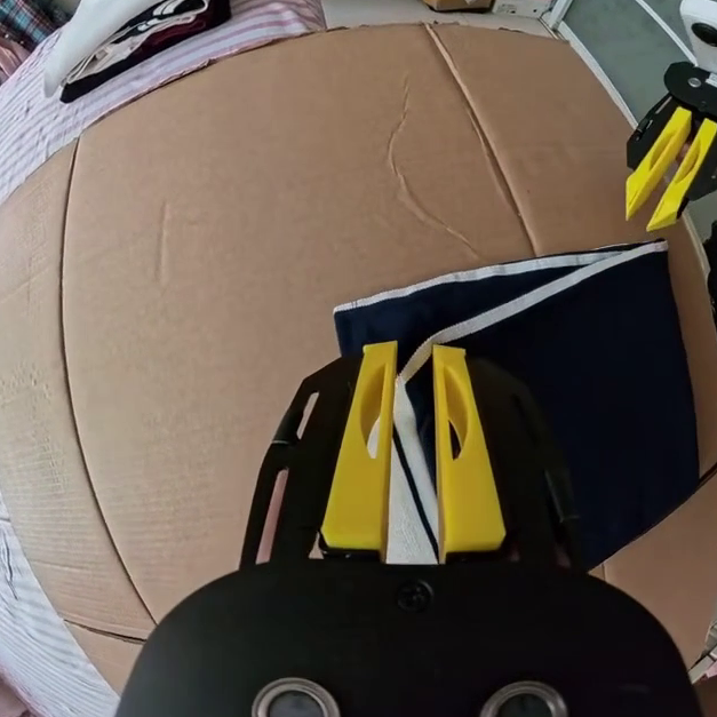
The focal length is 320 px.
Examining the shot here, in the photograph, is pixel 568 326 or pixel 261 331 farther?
pixel 261 331

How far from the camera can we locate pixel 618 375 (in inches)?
10.25

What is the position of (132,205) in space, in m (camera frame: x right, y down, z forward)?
(-0.298, -0.190, 0.334)

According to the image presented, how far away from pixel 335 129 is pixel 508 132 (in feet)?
0.70

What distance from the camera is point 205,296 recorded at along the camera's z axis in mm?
320

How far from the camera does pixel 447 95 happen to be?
31.6cm

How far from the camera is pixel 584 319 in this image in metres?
0.26

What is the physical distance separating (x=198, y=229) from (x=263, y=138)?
0.432 ft

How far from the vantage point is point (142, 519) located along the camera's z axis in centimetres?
31.3

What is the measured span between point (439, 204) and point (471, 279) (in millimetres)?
101

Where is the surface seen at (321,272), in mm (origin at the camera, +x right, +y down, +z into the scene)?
(-37, -84, 312)

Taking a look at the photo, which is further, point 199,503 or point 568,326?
point 199,503

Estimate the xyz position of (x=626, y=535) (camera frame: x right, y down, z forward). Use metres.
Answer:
(0.299, 0.211, 0.254)

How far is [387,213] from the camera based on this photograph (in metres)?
0.31

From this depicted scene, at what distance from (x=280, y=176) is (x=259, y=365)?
0.674 feet

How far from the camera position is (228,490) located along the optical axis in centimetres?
30.8

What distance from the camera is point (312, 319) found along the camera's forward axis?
31.1cm

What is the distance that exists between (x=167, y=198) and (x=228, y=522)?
1.227ft

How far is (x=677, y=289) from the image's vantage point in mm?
290

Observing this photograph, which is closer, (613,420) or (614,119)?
(613,420)

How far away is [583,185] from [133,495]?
664 millimetres
